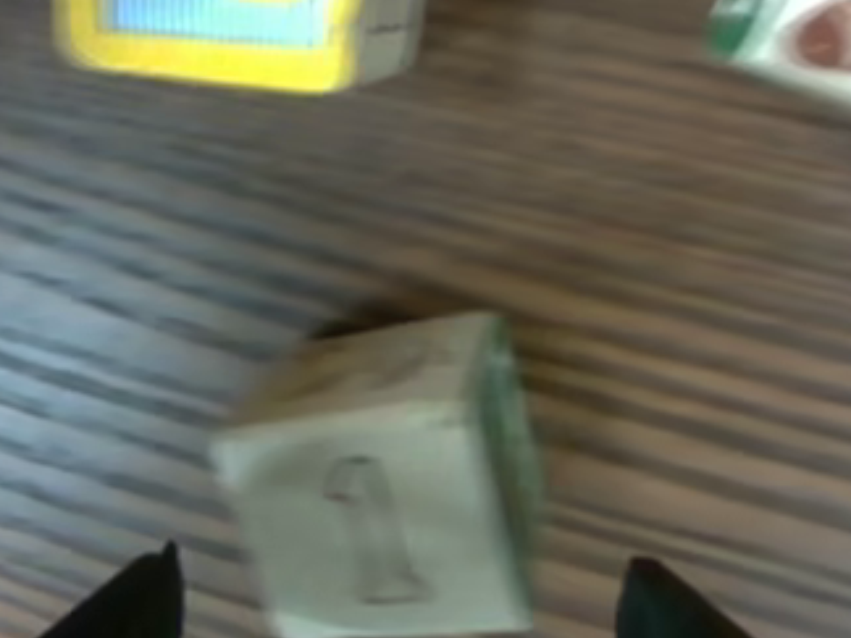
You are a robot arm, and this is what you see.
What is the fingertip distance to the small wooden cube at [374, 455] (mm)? 16 millimeters.
